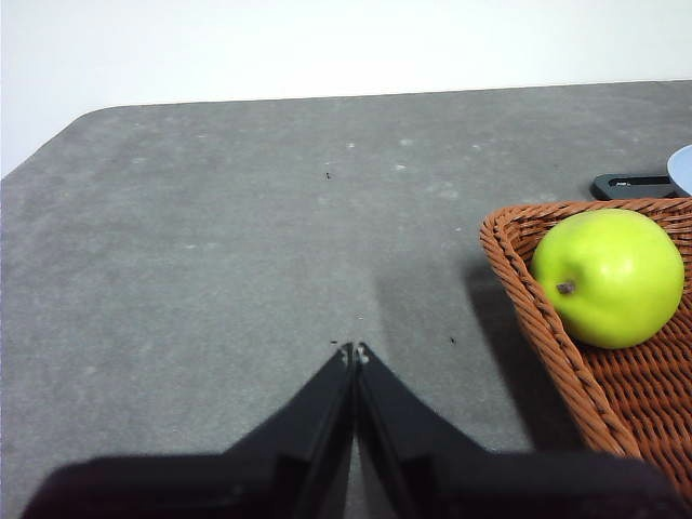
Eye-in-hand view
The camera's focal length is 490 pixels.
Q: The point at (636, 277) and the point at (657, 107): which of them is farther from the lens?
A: The point at (657, 107).
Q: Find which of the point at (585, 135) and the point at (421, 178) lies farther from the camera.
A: The point at (585, 135).
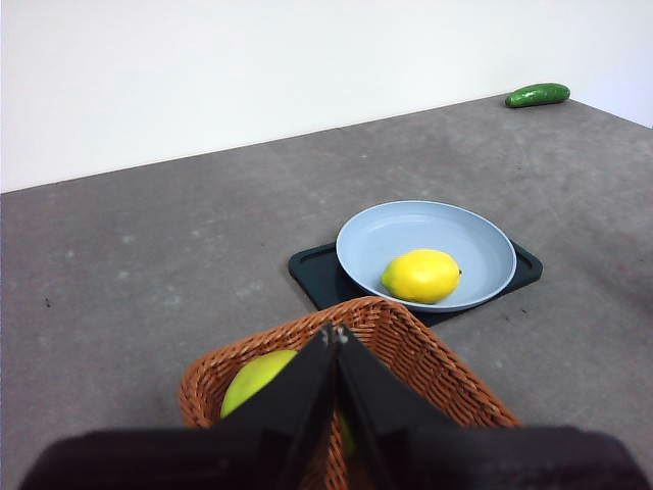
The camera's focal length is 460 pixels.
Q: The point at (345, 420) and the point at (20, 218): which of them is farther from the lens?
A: The point at (20, 218).
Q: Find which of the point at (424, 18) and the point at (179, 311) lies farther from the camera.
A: The point at (424, 18).
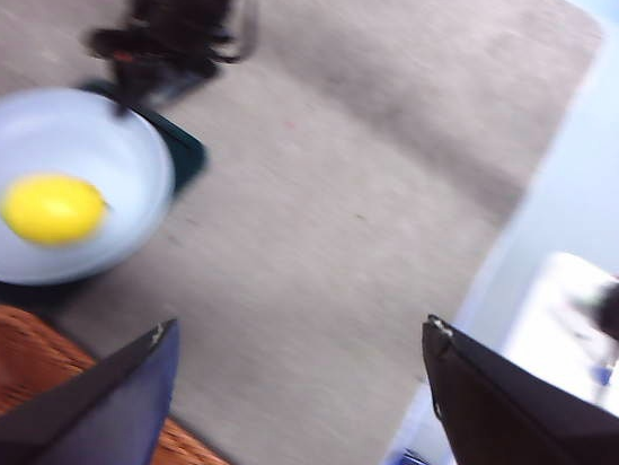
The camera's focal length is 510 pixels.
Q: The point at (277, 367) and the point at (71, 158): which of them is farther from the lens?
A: The point at (71, 158).
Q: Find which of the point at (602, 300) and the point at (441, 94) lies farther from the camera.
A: The point at (441, 94).
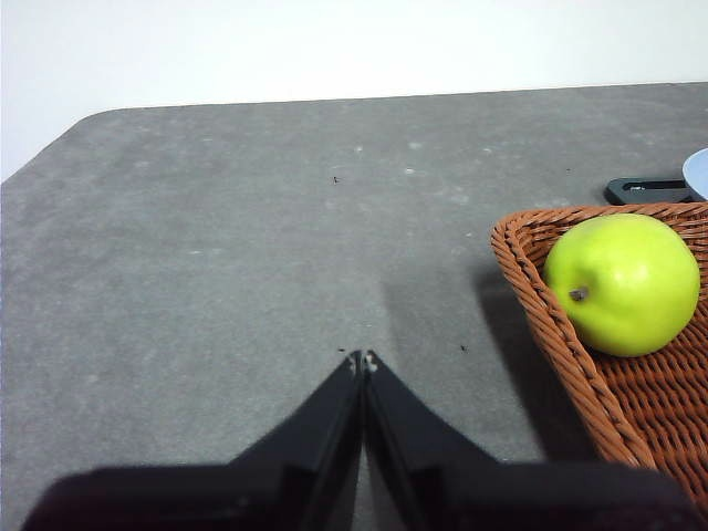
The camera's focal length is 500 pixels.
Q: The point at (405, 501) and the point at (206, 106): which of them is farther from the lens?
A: The point at (206, 106).
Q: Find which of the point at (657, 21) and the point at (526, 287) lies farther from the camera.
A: The point at (657, 21).
